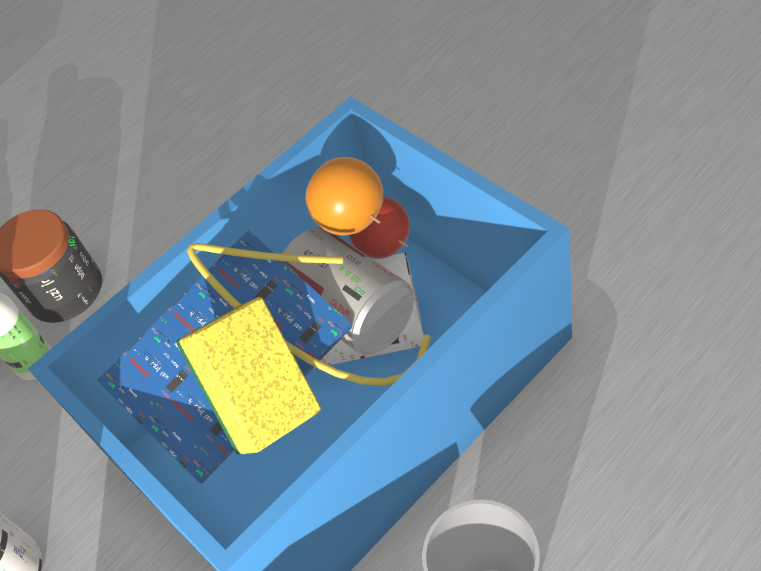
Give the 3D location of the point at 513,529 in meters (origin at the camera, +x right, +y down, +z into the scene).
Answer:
(0.101, 0.186, 0.765)

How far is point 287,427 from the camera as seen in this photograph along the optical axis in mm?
773

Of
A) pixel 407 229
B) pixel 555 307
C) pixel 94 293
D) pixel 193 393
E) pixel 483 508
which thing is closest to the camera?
pixel 483 508

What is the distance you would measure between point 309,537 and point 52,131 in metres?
0.706

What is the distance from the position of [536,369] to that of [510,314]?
127 millimetres

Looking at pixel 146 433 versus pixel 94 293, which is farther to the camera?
pixel 94 293

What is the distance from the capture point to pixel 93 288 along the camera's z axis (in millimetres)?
1063

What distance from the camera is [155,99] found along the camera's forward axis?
1.244 m

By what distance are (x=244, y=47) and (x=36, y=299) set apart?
0.438 meters

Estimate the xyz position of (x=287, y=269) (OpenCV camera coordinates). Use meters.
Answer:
(-0.078, -0.013, 0.843)

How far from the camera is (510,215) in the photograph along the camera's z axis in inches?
33.40

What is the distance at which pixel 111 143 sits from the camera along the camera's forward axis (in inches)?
47.73

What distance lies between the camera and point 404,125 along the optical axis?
1148 millimetres

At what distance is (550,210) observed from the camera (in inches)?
41.10

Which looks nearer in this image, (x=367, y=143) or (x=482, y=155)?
(x=367, y=143)

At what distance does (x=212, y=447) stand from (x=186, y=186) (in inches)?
17.02

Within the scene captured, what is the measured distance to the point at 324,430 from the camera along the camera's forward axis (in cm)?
93.9

